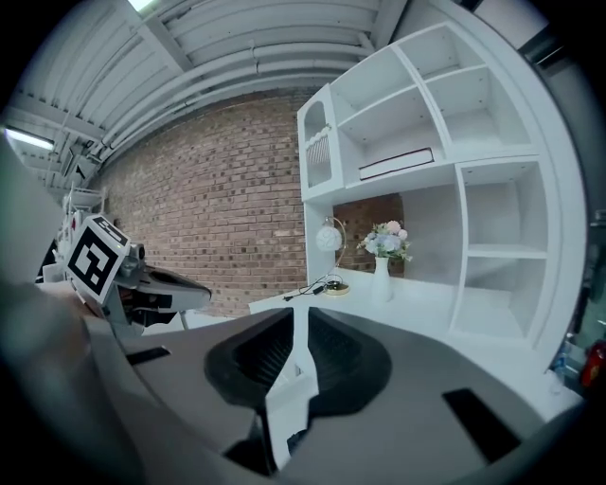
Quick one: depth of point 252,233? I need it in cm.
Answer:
107.1 centimetres
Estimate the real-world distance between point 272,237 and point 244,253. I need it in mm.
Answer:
261 millimetres
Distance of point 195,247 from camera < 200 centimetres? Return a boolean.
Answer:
true
